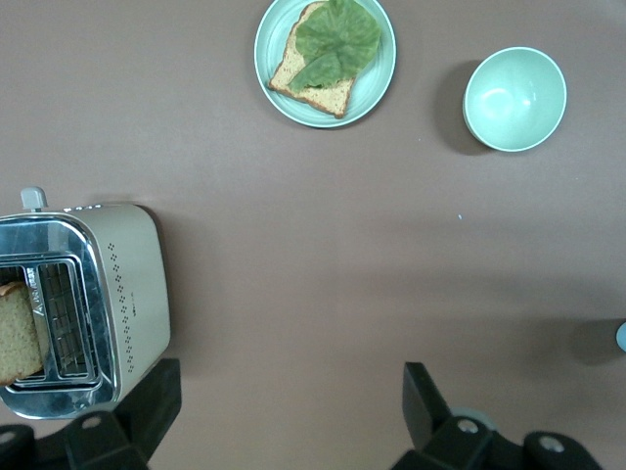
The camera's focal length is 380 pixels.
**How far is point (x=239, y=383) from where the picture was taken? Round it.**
approximately 25 inches

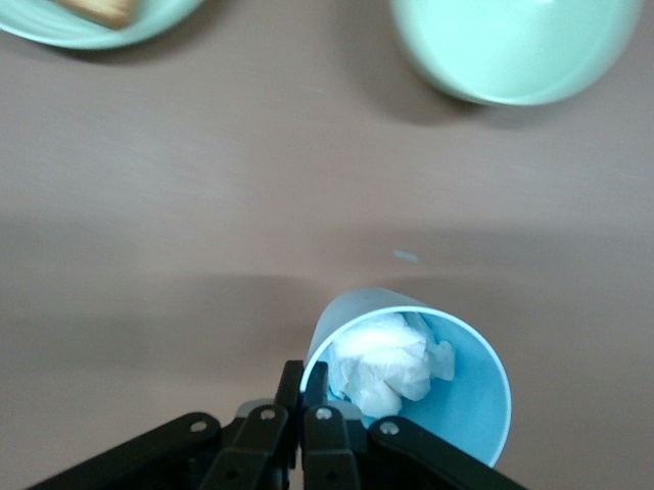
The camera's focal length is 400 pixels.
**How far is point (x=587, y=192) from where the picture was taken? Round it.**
approximately 11 inches

